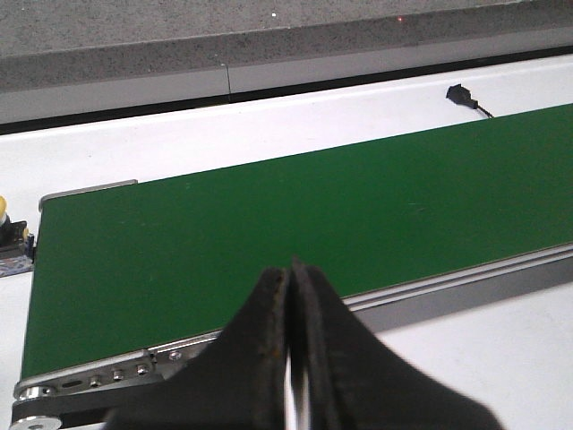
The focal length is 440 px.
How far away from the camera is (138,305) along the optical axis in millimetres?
301

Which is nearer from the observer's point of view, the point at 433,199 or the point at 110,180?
the point at 433,199

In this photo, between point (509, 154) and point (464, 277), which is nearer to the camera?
point (464, 277)

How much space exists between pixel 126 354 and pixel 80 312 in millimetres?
48

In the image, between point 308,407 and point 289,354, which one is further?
point 289,354

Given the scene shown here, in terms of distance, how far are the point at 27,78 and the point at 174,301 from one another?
0.34 meters

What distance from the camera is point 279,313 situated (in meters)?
0.09

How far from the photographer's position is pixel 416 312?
353 millimetres

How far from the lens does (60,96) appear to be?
508mm

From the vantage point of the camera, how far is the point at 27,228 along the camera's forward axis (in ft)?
1.27

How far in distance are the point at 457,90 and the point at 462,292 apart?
0.31 meters

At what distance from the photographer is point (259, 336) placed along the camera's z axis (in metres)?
0.08

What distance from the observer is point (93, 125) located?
53.2cm

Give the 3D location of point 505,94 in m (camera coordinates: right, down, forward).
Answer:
(0.285, -0.132, 0.579)

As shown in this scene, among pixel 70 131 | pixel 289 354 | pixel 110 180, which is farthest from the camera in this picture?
pixel 70 131

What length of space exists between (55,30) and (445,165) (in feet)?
1.44

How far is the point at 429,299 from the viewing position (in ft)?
1.12

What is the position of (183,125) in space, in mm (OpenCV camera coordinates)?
(-127, -84, 535)

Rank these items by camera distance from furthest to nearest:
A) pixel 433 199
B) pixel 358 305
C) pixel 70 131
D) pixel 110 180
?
pixel 70 131 > pixel 110 180 > pixel 433 199 > pixel 358 305

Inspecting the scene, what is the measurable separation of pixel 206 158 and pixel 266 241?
7.59 inches

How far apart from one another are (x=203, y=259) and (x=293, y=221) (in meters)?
0.08

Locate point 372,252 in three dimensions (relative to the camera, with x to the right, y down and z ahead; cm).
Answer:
(6.4, 4.3, 33.0)

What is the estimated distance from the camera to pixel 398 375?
67 mm
